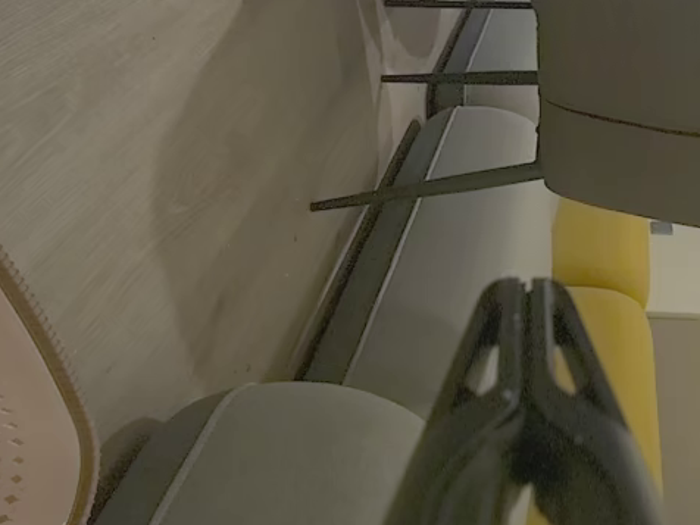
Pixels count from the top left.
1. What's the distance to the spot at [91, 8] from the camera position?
75.8 cm
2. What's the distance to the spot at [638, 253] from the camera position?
224.7 cm
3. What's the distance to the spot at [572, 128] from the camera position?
102.3 cm
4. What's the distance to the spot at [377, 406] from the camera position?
77.9 cm
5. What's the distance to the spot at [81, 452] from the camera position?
56.4 cm
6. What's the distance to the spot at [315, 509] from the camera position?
67.7 cm
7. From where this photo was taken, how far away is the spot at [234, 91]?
101.7 cm
